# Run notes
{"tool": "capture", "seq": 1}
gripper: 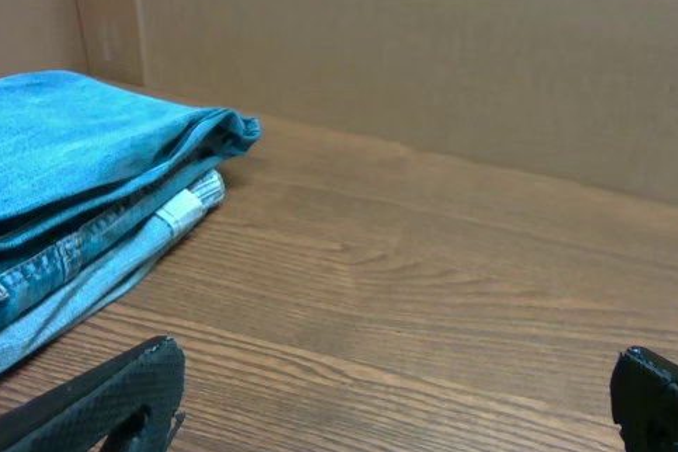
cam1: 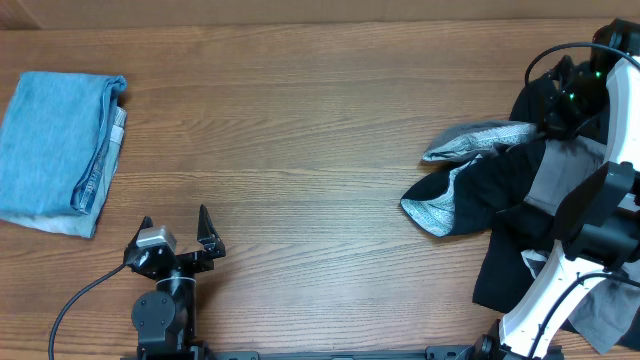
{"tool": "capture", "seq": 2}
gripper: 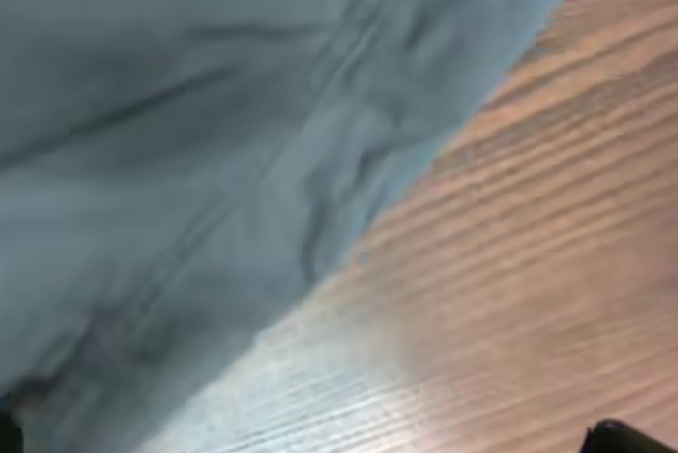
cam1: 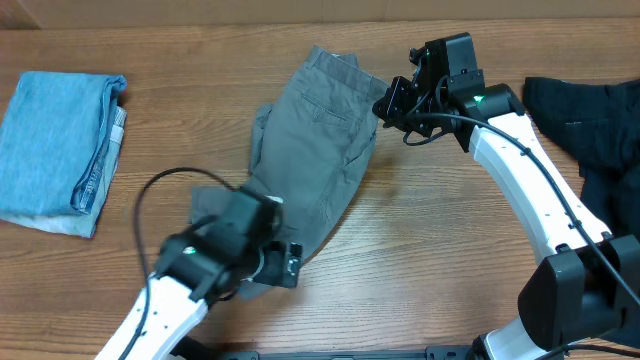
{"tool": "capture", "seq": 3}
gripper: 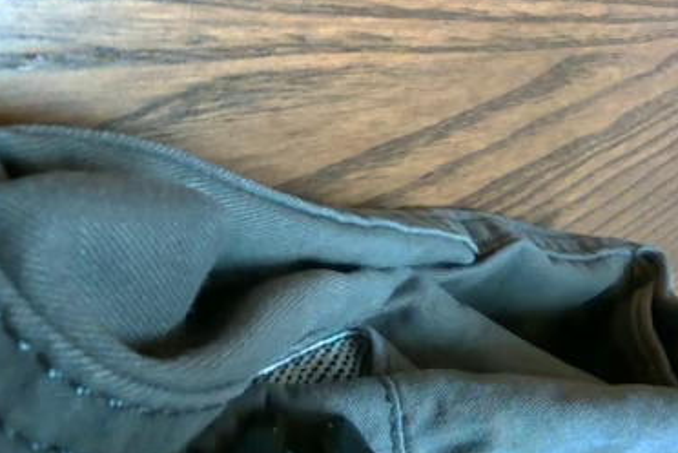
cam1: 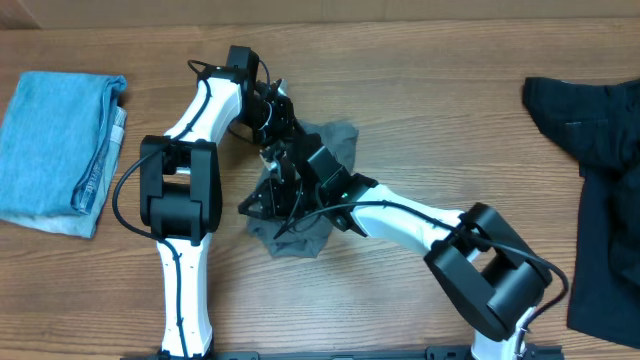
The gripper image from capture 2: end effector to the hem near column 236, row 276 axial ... 11.9cm
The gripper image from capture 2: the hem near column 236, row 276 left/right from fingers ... left by 2.5cm
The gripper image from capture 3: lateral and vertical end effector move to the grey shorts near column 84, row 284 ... left by 2.1cm, up by 4.1cm
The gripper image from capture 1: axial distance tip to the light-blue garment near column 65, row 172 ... 18.4cm
